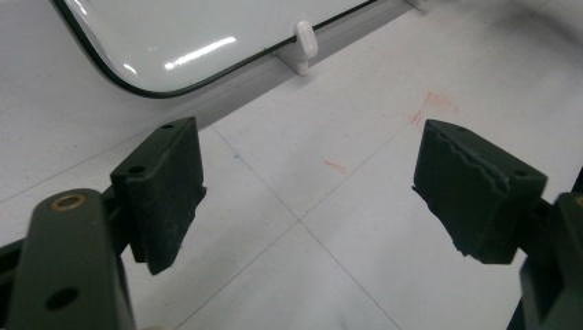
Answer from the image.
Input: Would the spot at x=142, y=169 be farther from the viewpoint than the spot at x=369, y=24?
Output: no
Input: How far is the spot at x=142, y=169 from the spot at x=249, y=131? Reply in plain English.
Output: The real-world distance between the spot at x=142, y=169 and the spot at x=249, y=131 is approximately 107 millimeters.
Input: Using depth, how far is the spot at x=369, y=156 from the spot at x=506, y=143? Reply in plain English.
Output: Measured in 3D, the distance from the spot at x=369, y=156 to the spot at x=506, y=143 is 116 millimeters.
